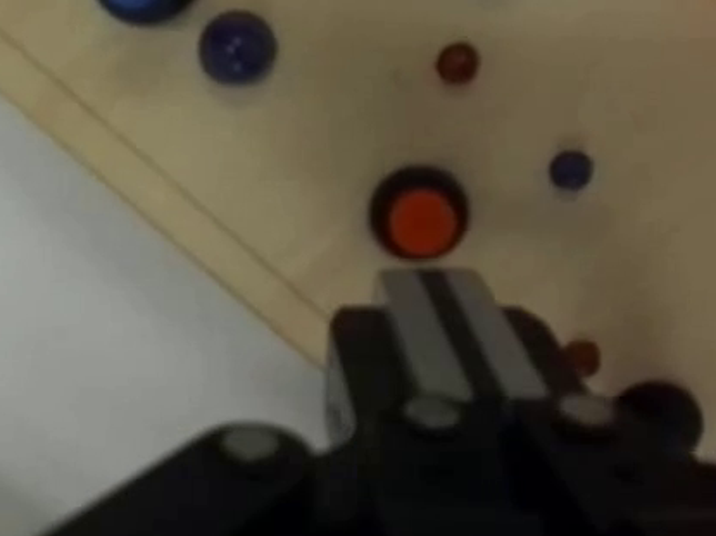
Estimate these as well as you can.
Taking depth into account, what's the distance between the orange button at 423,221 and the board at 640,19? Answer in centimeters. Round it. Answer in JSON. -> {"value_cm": 4}
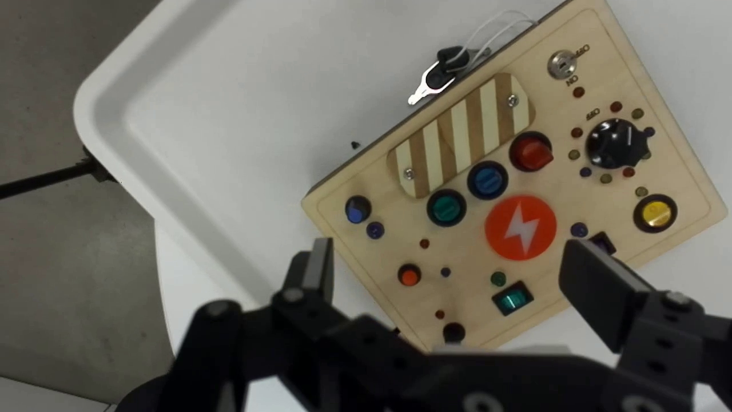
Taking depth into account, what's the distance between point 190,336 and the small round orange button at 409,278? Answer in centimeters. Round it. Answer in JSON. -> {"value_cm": 17}
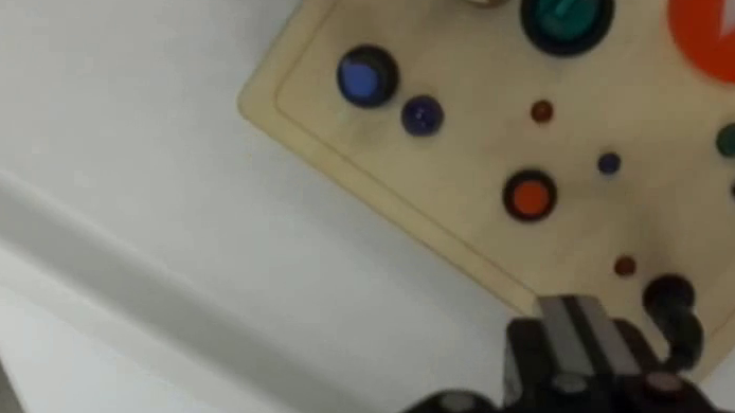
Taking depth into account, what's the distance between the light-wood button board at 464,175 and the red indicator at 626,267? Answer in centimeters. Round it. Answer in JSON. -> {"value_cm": 5}
